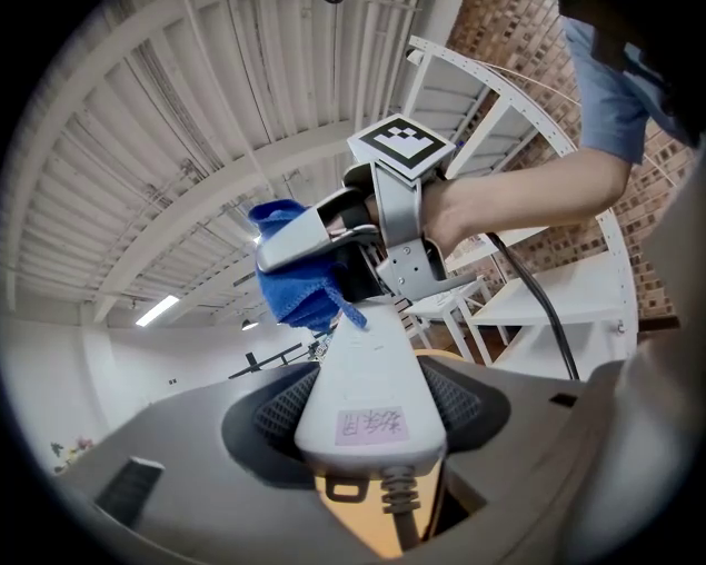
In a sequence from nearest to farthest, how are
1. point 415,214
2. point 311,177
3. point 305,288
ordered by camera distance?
point 415,214 < point 305,288 < point 311,177

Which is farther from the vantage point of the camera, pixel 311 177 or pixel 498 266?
pixel 311 177

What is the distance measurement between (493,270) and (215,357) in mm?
5485

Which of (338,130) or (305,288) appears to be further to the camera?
(338,130)

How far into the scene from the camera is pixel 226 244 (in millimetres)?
2326

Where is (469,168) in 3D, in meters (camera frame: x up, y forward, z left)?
(0.592, 0.651, -0.599)

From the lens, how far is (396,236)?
0.313 feet

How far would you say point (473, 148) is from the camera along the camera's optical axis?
490mm

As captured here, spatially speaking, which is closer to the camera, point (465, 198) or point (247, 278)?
point (465, 198)

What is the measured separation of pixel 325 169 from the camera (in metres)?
2.012

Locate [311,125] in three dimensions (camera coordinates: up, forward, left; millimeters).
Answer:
(1624, 1326, 448)

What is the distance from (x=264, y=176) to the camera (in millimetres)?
1348

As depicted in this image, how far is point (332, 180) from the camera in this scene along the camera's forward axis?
90.16 inches

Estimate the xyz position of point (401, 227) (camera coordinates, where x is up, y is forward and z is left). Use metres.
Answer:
(0.032, 0.092, -0.028)

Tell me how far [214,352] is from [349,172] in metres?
5.064

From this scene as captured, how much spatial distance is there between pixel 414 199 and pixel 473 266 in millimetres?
1986

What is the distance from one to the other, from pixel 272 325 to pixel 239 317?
1.179 meters

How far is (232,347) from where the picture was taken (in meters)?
3.984

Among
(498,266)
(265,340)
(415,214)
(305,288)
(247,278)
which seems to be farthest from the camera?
(265,340)

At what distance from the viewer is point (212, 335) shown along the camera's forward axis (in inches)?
141.53

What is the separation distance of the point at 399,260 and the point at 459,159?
0.868m

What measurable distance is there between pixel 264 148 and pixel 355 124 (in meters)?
0.948

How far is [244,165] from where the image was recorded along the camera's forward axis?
1.274 m
